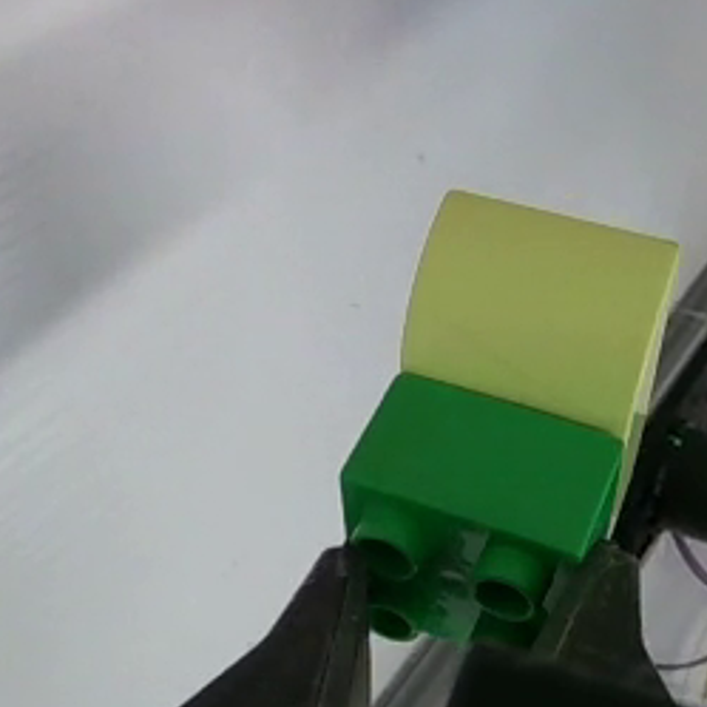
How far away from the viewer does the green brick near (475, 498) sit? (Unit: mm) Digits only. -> 138
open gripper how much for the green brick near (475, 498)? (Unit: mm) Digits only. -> 32
